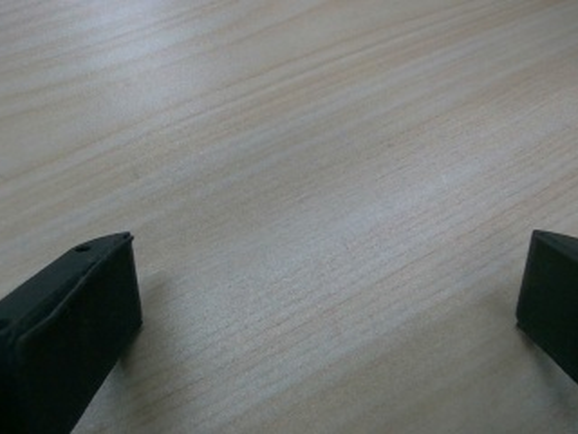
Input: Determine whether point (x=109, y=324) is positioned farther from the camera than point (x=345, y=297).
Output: No.
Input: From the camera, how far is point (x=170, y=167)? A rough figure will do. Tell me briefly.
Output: About 119 mm from the camera.
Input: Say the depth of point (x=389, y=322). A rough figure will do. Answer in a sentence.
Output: The camera is 97 mm from point (x=389, y=322).
